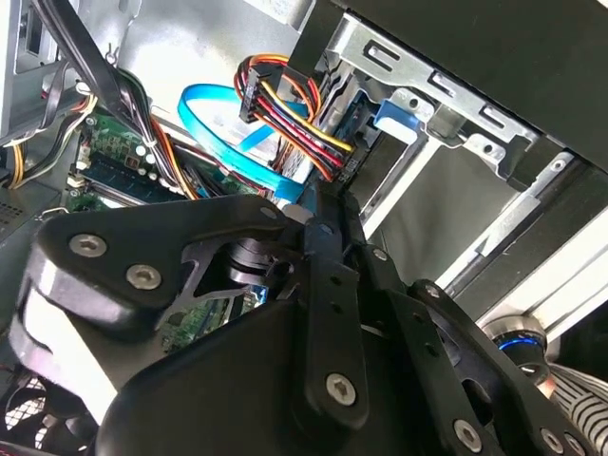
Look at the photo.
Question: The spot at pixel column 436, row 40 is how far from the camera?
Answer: Somewhere near 0.112 m.

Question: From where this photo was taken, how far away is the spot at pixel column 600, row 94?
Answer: Roughly 0.120 m.

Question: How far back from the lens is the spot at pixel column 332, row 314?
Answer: 0.080 m or so.

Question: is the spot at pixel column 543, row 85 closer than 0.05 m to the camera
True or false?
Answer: False

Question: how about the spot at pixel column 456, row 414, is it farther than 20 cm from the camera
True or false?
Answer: False

